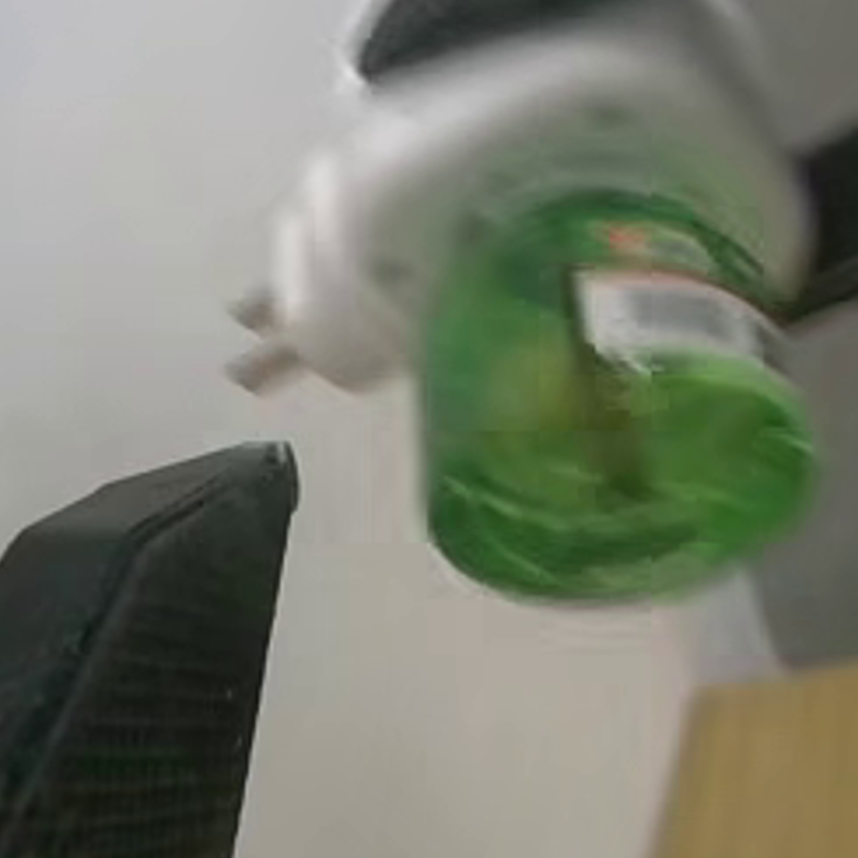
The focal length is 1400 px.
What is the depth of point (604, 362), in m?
0.122
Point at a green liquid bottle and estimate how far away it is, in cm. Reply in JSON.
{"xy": [618, 425], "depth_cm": 12.4}
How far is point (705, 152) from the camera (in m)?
0.150
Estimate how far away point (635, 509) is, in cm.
12.7
